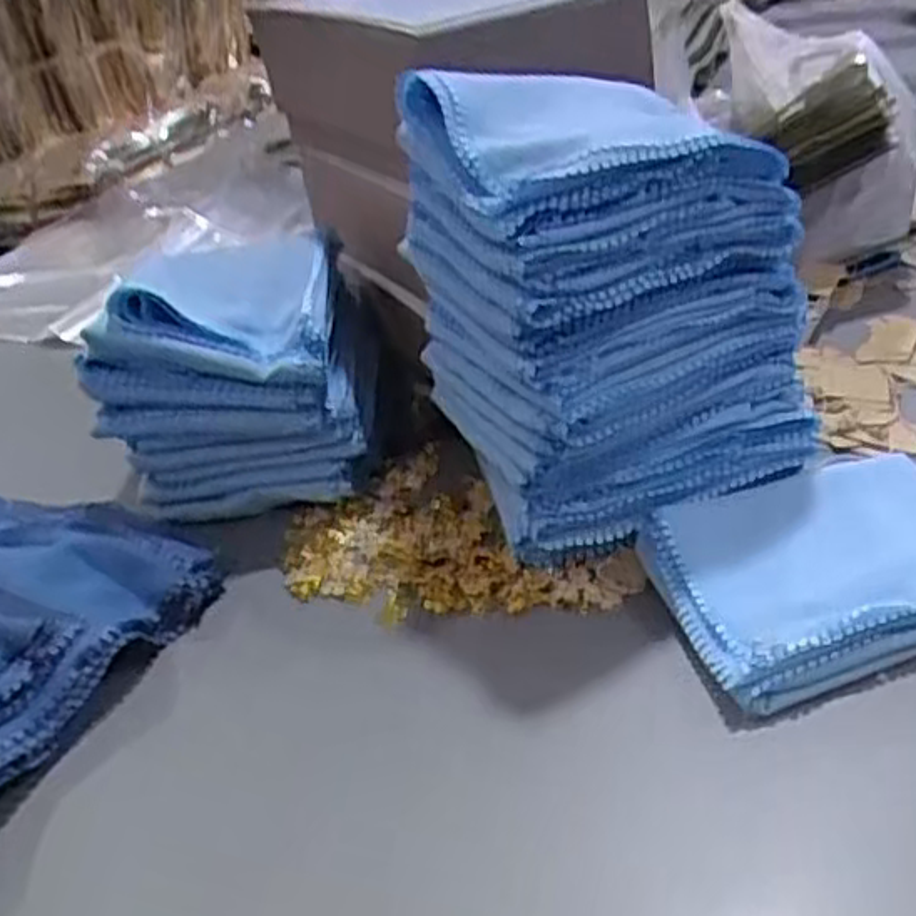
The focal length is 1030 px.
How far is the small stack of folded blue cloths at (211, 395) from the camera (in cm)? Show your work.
Endpoints: (78, 376), (379, 376)
Real size ≈ 22.5 cm
Apparent size = 379 − 78 = 301 px
Depth = focal length × real size / apparent size = 1030 × 22.5 / 301 = 77.0 cm
